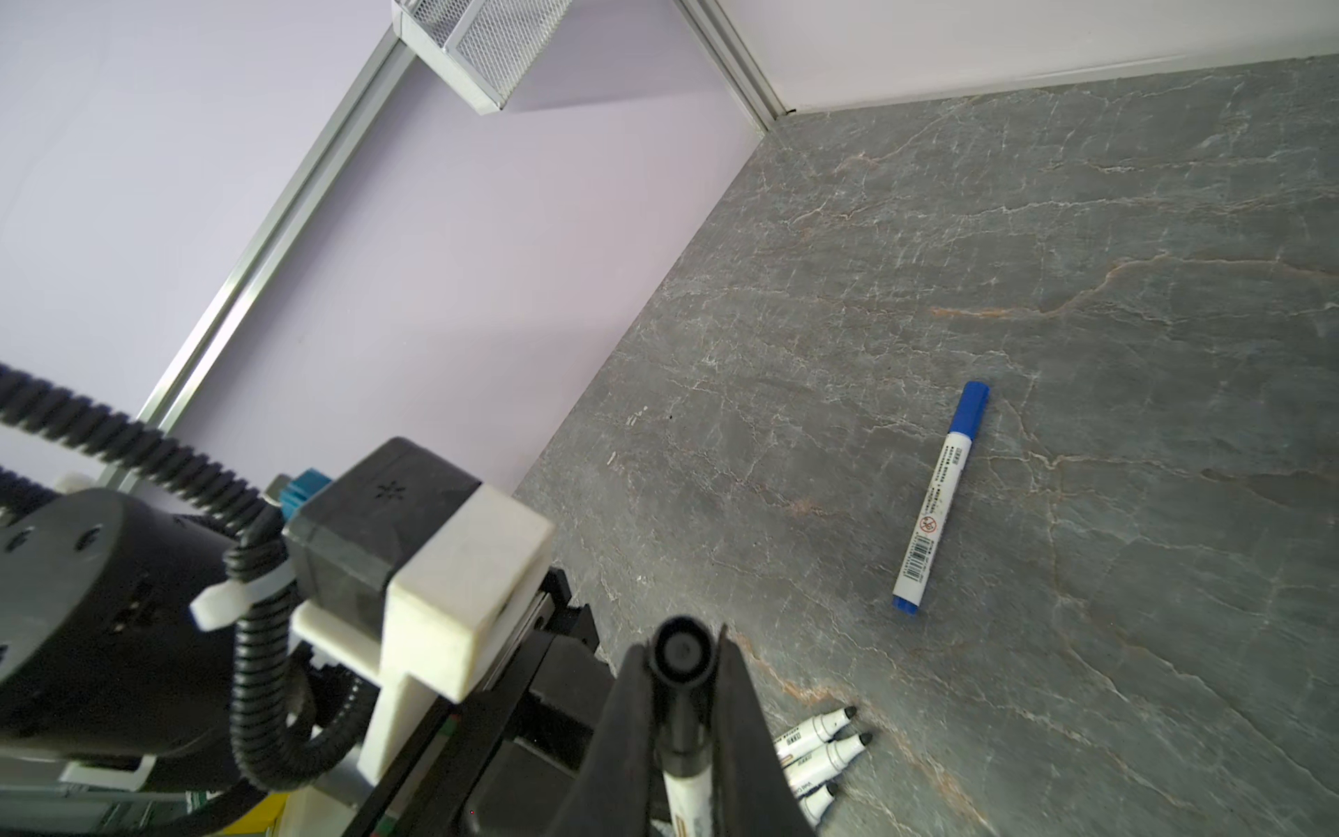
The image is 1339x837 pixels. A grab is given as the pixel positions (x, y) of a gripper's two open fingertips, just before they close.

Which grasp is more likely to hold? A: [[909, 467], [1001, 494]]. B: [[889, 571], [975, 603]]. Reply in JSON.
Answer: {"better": "A", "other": "off_balance"}

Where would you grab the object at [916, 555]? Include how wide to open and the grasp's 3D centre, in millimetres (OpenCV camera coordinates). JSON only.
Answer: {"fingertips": [[916, 488], [977, 504]], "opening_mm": 34, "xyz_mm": [160, 52, 282]}

